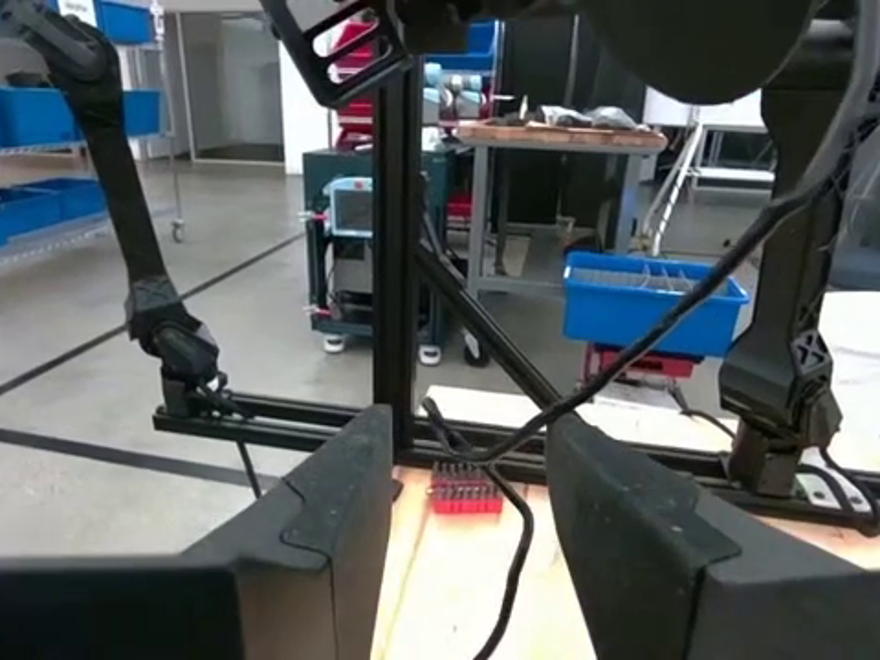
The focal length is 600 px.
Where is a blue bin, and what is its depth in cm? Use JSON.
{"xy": [33, 109], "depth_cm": 301.2}
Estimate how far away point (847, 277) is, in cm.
215.9
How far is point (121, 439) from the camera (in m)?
1.961
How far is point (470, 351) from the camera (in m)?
2.531
